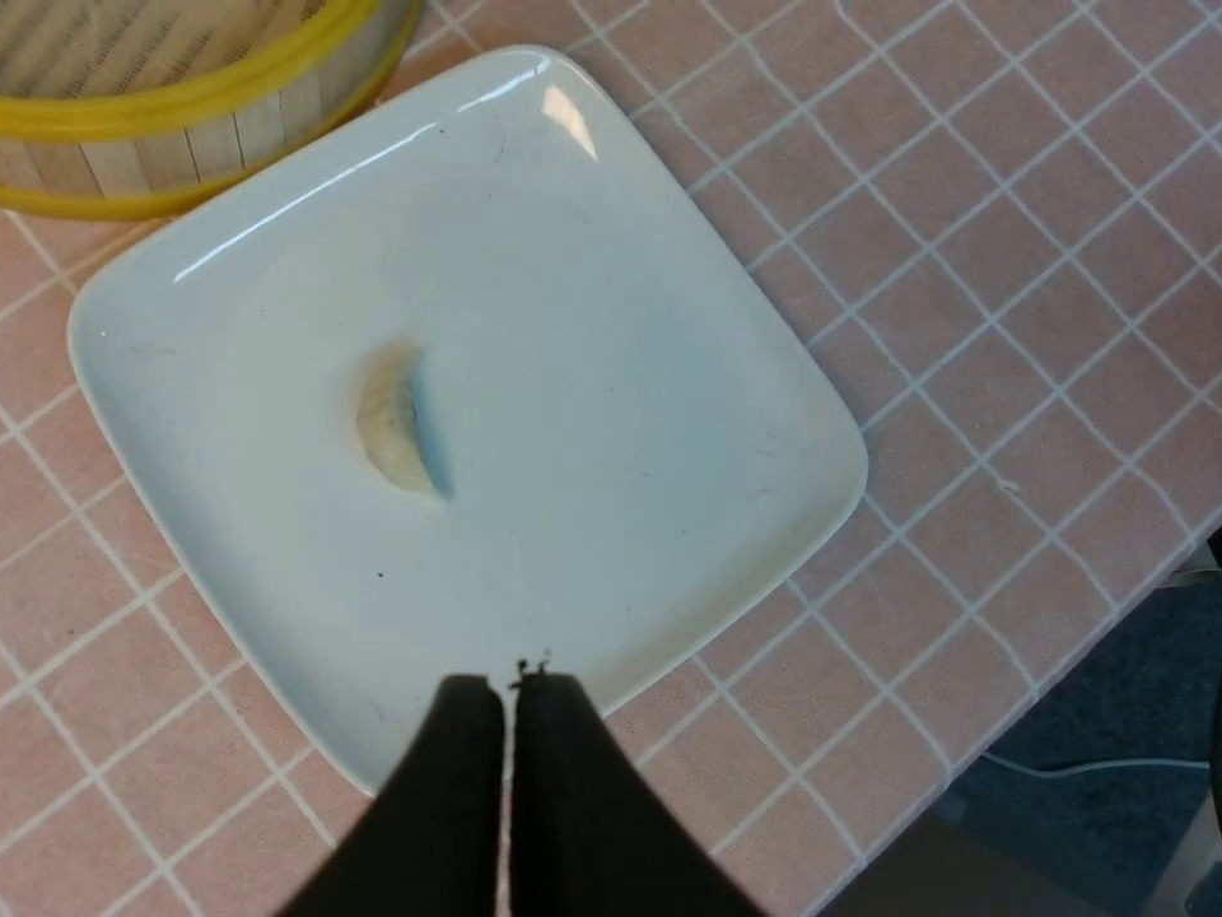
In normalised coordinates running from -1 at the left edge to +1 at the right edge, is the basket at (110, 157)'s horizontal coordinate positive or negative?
Negative
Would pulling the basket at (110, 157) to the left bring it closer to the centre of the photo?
No
